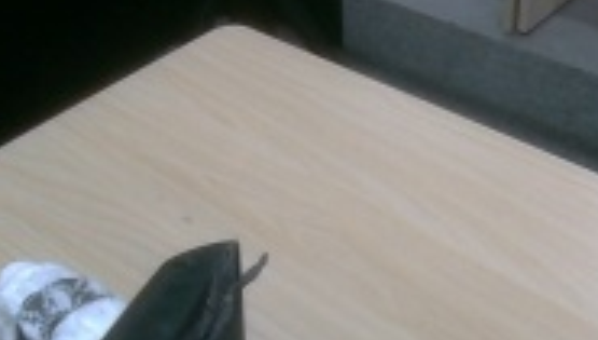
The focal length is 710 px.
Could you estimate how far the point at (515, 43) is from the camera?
About 68.5 inches
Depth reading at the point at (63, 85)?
About 54.2 inches
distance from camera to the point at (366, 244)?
About 17.7 inches
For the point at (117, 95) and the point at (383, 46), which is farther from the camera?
The point at (383, 46)
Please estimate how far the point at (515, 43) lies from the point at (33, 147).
About 55.7 inches
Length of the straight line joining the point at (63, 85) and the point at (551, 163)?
About 42.9 inches
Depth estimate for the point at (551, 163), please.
About 19.2 inches
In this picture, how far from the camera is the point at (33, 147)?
About 22.6 inches
